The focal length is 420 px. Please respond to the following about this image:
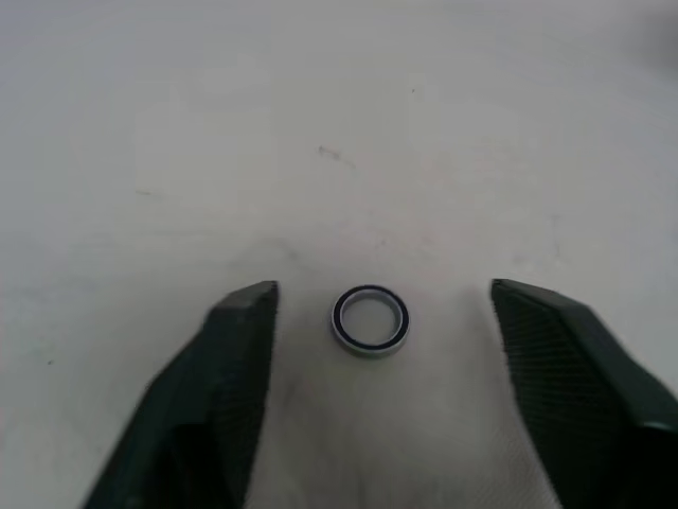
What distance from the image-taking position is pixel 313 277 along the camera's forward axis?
119 mm

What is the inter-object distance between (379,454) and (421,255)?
0.056 m

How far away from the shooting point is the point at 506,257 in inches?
4.87

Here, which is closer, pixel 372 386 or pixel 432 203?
pixel 372 386

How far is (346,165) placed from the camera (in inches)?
5.66

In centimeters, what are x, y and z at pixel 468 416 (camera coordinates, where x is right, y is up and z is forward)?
(3.0, -3.7, 9.7)

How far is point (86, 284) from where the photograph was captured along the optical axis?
115mm

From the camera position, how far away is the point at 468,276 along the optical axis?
12.0 cm

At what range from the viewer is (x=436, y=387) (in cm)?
10.1

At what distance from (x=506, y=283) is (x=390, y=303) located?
30 millimetres

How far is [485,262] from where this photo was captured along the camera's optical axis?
122mm

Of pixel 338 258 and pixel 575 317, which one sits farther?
pixel 338 258

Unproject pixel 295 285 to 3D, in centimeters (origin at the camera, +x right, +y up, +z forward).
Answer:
(-1.3, -0.8, 11.7)

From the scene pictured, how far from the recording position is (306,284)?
0.386ft

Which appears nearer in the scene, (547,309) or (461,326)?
(547,309)

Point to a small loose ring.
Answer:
[370, 319]

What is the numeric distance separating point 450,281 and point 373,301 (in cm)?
2.3
